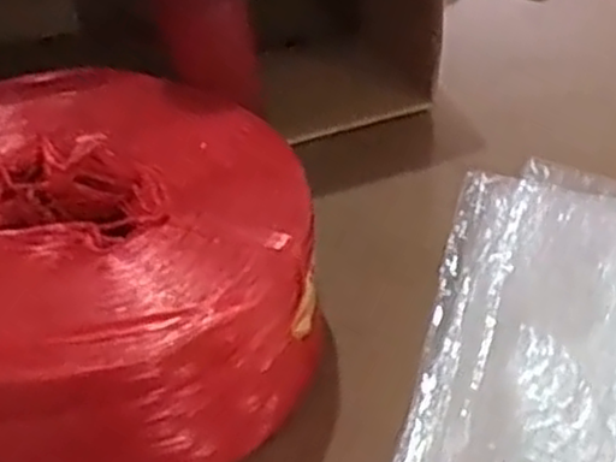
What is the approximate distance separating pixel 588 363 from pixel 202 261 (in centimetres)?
23.4

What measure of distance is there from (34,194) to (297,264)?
7.08 inches

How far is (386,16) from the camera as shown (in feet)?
2.77

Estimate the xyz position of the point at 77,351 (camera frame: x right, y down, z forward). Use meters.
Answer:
(-0.113, 0.060, 0.474)

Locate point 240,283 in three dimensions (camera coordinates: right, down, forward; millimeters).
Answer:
(-36, 28, 502)

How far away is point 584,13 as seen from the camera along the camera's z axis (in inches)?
37.11

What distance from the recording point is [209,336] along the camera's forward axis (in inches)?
19.18

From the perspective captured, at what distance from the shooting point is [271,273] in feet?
1.67

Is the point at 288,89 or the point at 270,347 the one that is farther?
the point at 288,89

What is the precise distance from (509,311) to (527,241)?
5.5 cm

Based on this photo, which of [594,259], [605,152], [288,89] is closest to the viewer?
[594,259]

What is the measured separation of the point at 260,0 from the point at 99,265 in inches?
21.76

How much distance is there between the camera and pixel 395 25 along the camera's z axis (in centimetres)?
82.8

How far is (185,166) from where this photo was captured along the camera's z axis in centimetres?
59.2

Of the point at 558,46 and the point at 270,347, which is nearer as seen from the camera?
the point at 270,347

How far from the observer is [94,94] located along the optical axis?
0.65 m

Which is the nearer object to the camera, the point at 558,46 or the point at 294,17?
the point at 558,46

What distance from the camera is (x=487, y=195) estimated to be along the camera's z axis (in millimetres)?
587

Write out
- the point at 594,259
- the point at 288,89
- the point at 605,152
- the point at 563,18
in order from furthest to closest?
1. the point at 288,89
2. the point at 563,18
3. the point at 605,152
4. the point at 594,259

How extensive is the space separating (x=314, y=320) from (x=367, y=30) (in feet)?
1.35

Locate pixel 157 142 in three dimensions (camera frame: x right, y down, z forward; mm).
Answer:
(-99, -60, 613)

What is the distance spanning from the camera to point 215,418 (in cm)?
54.2
